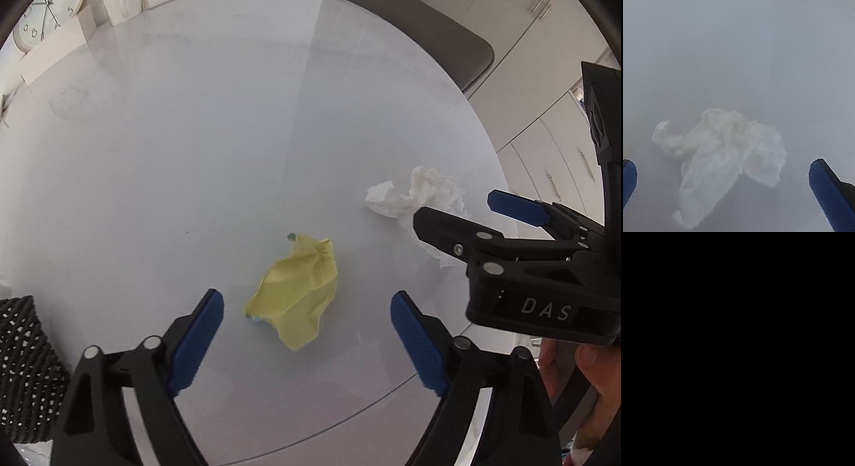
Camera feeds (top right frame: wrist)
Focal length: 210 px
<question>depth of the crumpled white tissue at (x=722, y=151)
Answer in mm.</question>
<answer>~150mm</answer>
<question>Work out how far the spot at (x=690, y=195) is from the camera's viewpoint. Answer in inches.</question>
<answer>~5.6in</answer>
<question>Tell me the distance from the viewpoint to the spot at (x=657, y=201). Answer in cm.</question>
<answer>~14.0cm</answer>
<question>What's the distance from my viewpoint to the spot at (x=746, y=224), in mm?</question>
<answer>~134mm</answer>
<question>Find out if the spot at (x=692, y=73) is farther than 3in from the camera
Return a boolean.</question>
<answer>true</answer>
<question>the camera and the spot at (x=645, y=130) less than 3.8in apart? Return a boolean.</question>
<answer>false</answer>
